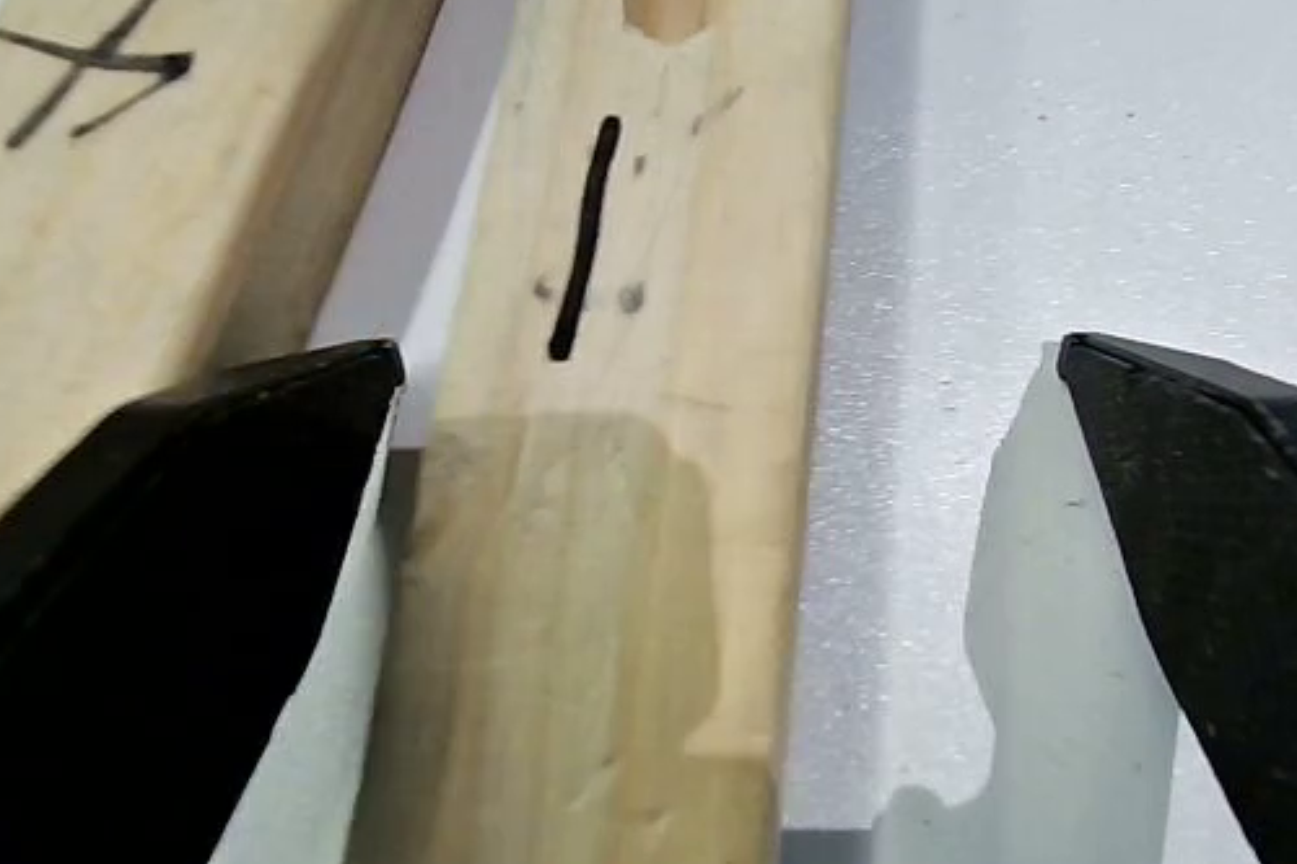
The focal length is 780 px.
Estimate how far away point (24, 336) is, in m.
0.09
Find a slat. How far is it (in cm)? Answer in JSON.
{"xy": [584, 701], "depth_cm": 7.4}
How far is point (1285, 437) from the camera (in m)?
0.06
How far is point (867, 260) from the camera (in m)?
0.11
